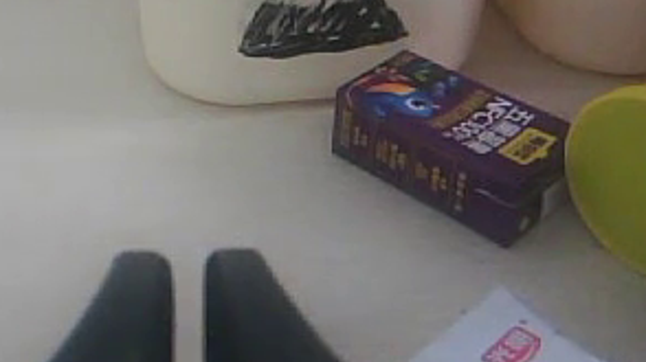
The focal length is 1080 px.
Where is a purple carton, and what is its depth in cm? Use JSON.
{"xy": [455, 143], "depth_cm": 40.1}
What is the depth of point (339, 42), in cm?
46.4
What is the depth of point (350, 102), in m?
0.434
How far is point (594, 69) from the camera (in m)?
0.497
